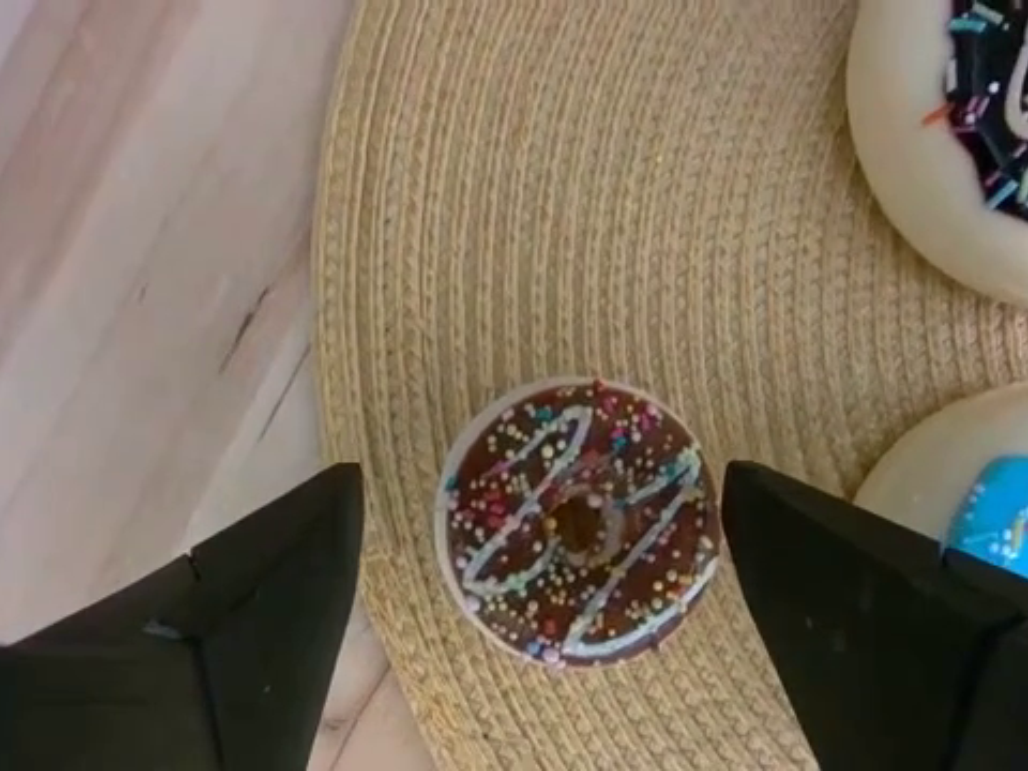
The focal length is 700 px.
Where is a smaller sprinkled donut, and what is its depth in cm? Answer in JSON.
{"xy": [575, 502], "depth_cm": 11.1}
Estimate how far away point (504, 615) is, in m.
0.107
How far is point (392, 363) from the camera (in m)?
0.126
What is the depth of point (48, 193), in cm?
12.6
